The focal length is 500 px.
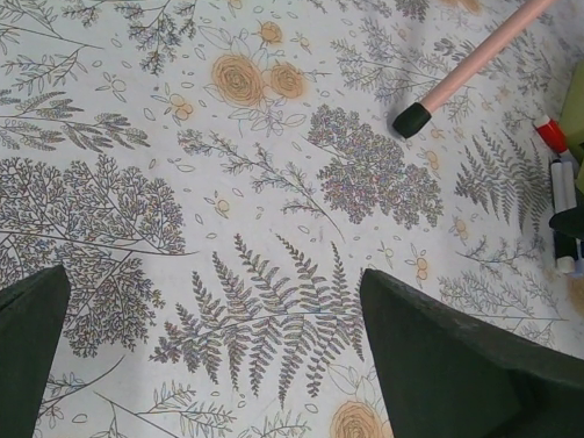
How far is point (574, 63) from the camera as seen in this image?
62.7cm

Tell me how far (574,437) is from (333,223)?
0.923ft

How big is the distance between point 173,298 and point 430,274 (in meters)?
0.203

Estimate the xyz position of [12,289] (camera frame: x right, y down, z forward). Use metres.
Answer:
(-0.068, 0.017, 0.113)

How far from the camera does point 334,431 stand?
300mm

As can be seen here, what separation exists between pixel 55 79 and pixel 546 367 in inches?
10.55

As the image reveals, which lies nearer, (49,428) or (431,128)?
(49,428)

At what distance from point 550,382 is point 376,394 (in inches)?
10.58

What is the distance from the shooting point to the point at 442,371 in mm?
101

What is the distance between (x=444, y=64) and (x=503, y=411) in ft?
1.458

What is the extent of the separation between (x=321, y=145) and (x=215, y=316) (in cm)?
14.9

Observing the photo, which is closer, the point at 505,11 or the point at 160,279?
the point at 160,279

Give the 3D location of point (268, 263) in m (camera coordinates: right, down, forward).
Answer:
(-0.015, 0.027, 0.308)

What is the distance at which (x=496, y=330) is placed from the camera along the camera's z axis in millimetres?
105

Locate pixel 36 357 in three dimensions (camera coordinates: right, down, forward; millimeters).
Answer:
(-63, 34, 116)

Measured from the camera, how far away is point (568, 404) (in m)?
0.068

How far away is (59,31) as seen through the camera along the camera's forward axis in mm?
272

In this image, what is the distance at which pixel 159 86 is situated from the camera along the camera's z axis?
30.0 cm

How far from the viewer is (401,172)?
40.0cm

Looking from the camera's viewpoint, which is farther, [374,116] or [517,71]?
[517,71]

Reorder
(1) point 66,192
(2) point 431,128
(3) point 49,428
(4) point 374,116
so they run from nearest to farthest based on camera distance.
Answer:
(3) point 49,428
(1) point 66,192
(4) point 374,116
(2) point 431,128

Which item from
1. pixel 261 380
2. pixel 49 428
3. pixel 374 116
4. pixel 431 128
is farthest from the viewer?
pixel 431 128

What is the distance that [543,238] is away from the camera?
0.482 m
